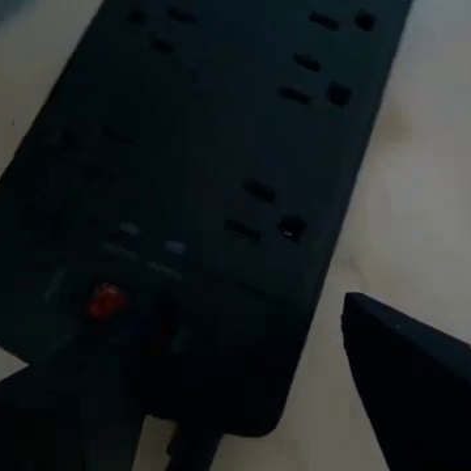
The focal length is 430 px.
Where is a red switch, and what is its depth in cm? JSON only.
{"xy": [107, 301], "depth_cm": 9.7}
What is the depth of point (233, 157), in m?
0.106
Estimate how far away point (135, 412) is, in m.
0.085
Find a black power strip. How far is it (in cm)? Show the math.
Location: (166, 207)
Opposite edges: (31, 127), (341, 225)
Span in the image = sqrt((341 - 31)**2 + (225 - 127)**2) = 325 px
Actual span ~ 8.1 cm
Depth = focal length * actual span / span in the image = 430 * 8.1 / 325 = 10.7 cm
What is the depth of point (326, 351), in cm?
11.2
